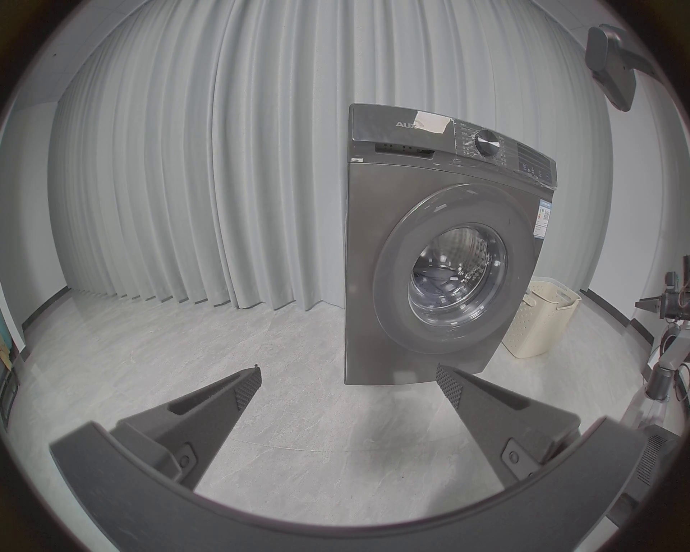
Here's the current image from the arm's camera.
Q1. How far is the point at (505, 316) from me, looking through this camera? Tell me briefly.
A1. I'd estimate 49.9 cm.

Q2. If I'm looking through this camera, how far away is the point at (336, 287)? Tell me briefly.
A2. Maybe 105.1 cm.

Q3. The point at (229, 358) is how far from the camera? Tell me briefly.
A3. The point at (229, 358) sits about 73.7 cm away.

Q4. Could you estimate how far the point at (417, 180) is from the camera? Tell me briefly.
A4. Around 34.0 cm.

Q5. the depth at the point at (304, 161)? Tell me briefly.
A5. I'd say 77.1 cm.

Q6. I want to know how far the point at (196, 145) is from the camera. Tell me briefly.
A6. 66.6 cm or so.

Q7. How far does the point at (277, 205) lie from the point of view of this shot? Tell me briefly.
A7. About 88.1 cm from the camera.

